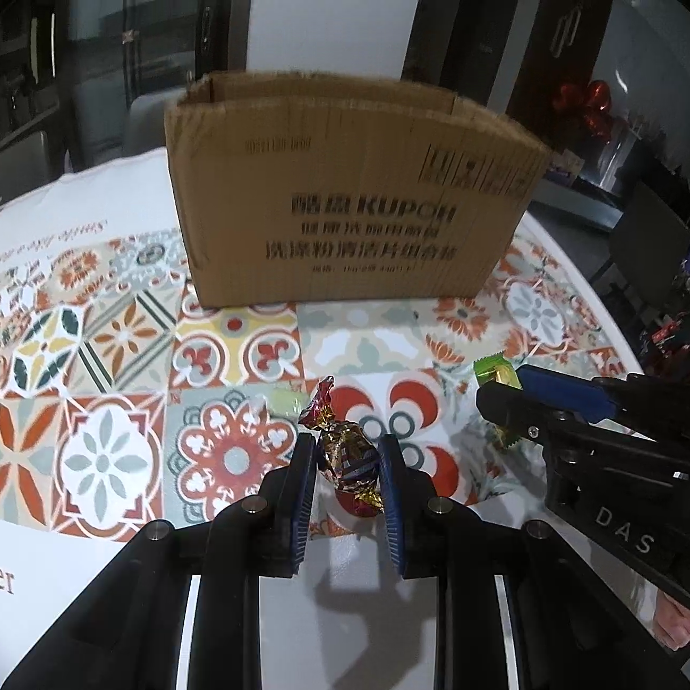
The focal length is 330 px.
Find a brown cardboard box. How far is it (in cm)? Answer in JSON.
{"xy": [313, 185], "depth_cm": 15.7}
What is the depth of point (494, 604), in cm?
4.4
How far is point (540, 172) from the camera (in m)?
0.160
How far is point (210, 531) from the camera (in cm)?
6.5
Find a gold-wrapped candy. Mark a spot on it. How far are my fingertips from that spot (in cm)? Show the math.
Where the fingertips would meet: pixel (346, 446), depth ≈ 13.1 cm
Gold-wrapped candy: pixel (351, 456), depth ≈ 11.3 cm
Forward = object depth - fingertip depth = 11.3 - 13.1 = -1.8 cm
Right of the fingertips ≈ 0.2 cm
Down from the fingertips ≈ -0.1 cm
Distance = √(forward² + right² + down²) = √((-1.8)² + 0.2² + (-0.1)²) = 1.8 cm
